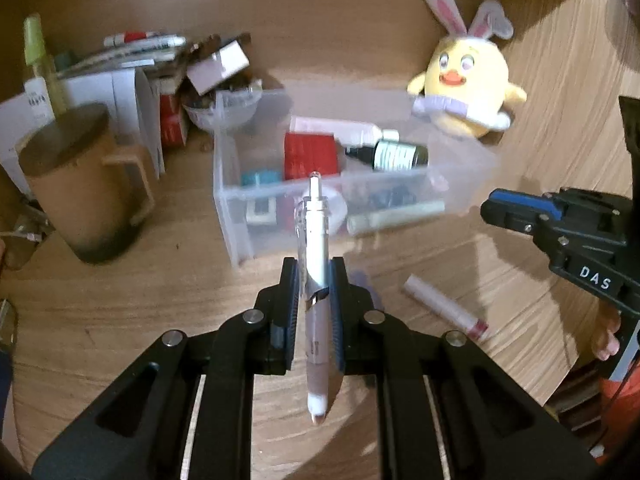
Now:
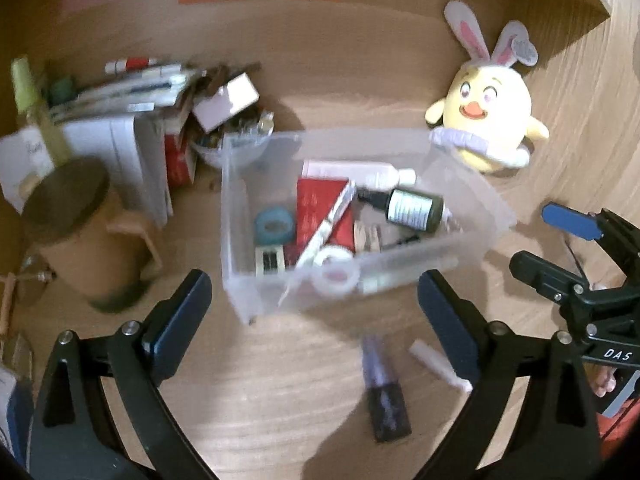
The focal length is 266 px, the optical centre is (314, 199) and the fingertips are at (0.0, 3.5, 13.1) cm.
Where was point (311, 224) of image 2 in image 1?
[299, 170]
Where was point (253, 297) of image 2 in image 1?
[243, 233]
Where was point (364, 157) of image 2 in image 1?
[349, 118]
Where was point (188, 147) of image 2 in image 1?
[181, 110]
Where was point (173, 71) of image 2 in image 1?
[170, 38]
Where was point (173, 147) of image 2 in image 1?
[167, 107]
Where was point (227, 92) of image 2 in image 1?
[220, 58]
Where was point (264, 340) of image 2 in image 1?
[253, 279]
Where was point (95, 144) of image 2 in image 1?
[96, 94]
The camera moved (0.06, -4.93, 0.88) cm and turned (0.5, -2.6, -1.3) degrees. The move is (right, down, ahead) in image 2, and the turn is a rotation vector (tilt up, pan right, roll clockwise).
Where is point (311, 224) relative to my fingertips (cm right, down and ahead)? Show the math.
Match in image 1: (299, 170)
Lens distortion: small
With the camera's turn undone = (299, 170) rotated by (-0.5, 2.6, 1.3) degrees = (312, 172)
Disparity in y = 172 - 224 = -52 px
Pixels from centre = 172 - 199 = -27 px
Depth = (focal length * move down - pixels from centre * move ahead) / disparity = (266 * (-4.93) - (-27) * 0.88) / (-52) = (-1311.38 - (-23.76)) / (-52) = -1287.62 / (-52) = 24.8 cm
Right of the camera = (x - centre x) * depth / focal length = (311 - 314) * 24.8 / 266 = -0.3 cm
Down from the camera = (y - centre y) * depth / focal length = (224 - 199) * 24.8 / 266 = 2.3 cm
Offset = (right, down, depth) - fingertips = (-0.3, 2.3, 24.8) - (0.0, 3.5, 13.1) = (-0.3, -1.2, 11.7) cm
Between the fingers? no
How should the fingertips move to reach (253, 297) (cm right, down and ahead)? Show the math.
Match in image 1: (243, 233)
Lens distortion: too large to triangulate
Depth by eye: about 16.1 cm
Right of the camera: about -3.9 cm
Down from the camera: about 6.4 cm
Offset = (right, down, depth) - fingertips = (-3.9, 6.4, 16.1) - (0.0, 3.5, 13.1) = (-3.9, 2.9, 3.0) cm
Between the fingers? no
